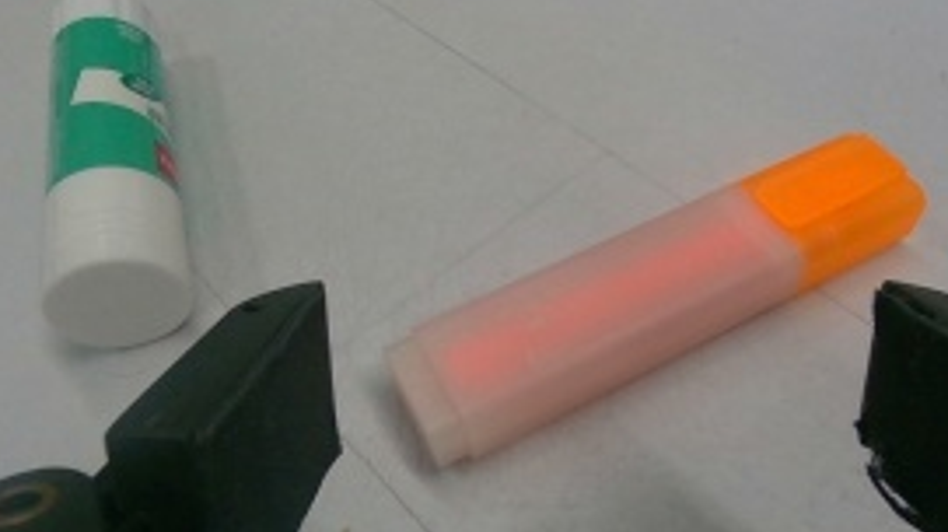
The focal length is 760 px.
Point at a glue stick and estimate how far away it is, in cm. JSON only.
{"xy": [117, 278], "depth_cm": 13.8}
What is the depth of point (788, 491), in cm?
13.6
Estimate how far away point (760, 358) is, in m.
0.15
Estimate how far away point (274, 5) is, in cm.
22.7
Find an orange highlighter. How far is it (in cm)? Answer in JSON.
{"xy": [508, 362], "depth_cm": 13.5}
